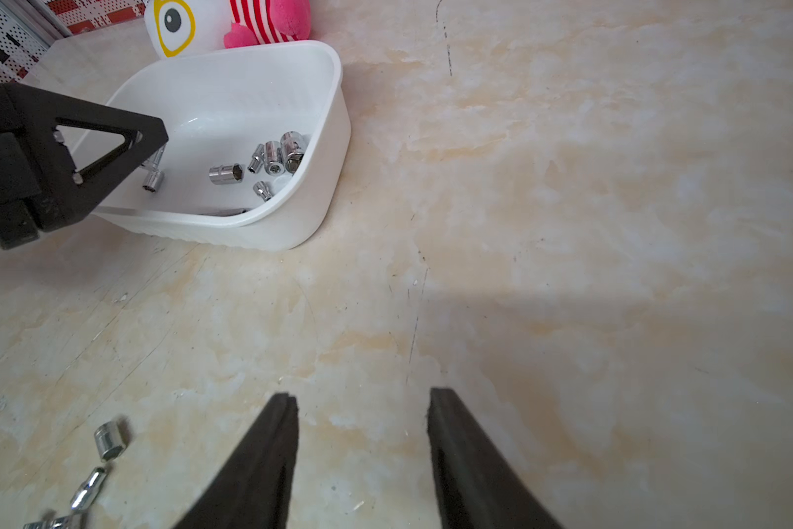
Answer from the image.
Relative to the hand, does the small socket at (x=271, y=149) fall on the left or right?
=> left
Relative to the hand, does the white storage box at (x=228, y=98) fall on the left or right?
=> left
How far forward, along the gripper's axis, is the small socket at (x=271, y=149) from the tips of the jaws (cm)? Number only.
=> 23.6
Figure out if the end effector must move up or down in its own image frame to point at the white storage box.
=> up
